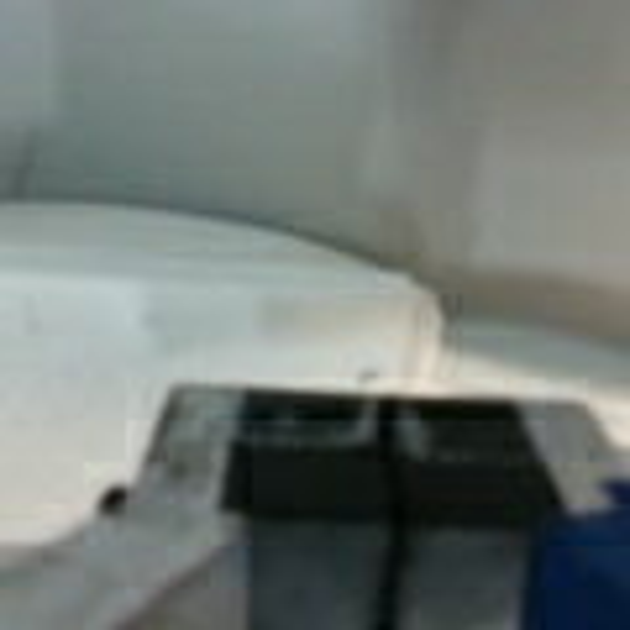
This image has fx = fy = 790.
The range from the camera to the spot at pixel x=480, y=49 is 7.7 cm.
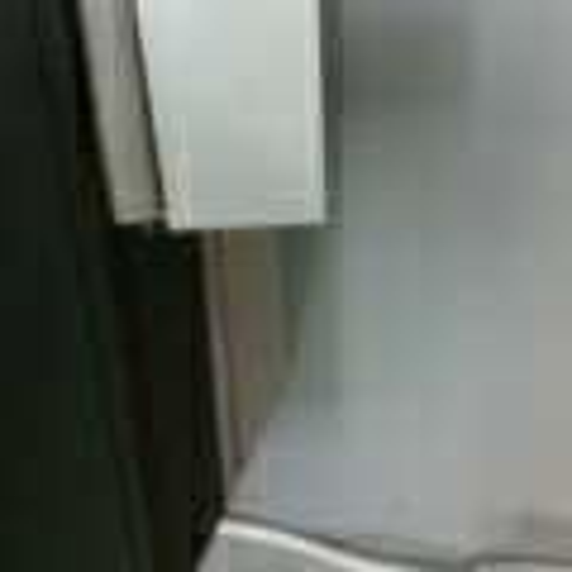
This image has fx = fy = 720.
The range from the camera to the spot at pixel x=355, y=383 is 27.8 cm.
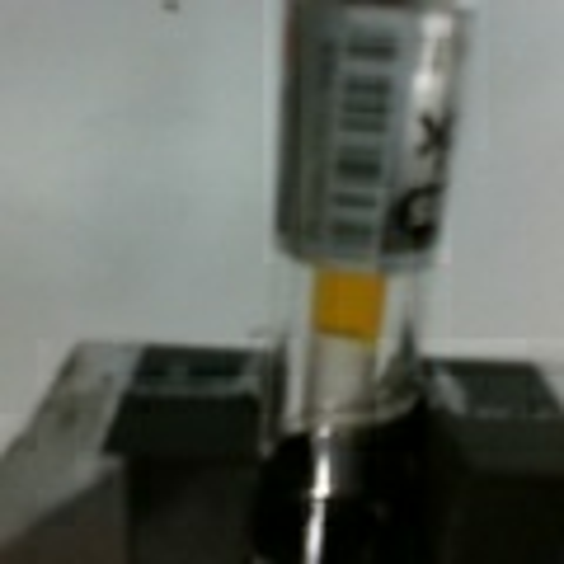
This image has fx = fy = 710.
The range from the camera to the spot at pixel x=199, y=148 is 16.2 cm.
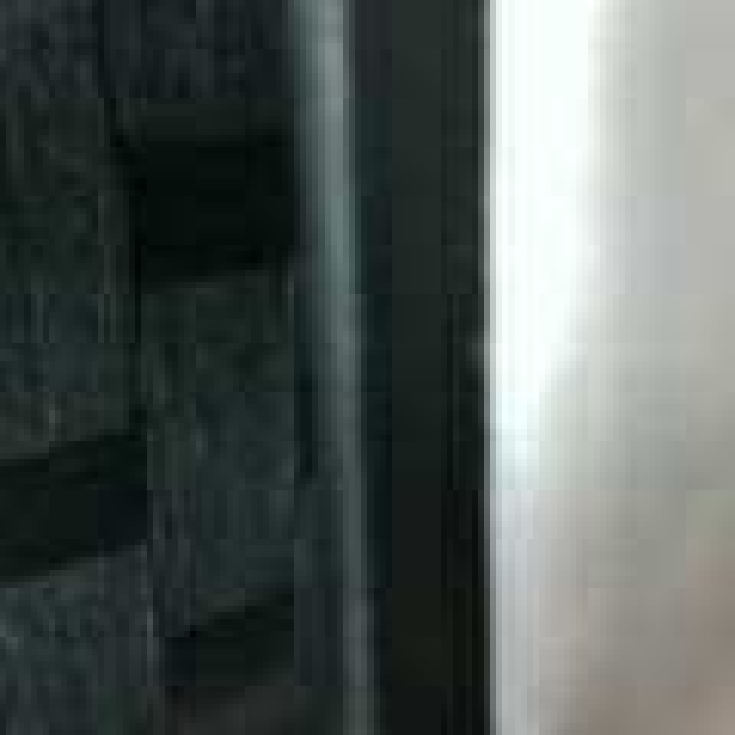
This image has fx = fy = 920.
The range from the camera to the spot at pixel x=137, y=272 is 18.4 cm.
